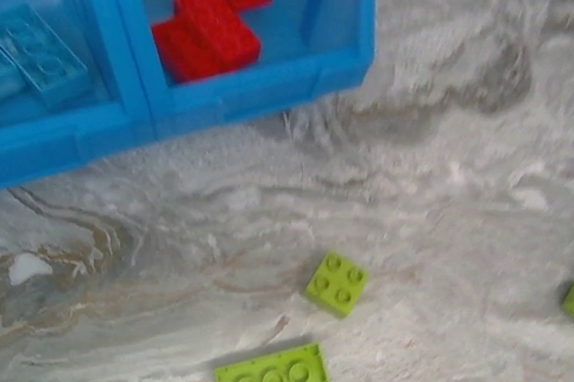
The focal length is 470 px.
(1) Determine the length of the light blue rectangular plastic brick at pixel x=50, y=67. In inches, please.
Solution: 2.7 inches
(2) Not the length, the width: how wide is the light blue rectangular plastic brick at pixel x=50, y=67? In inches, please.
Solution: 1.2 inches
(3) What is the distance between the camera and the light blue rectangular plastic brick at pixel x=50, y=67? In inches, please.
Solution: 11.6 inches
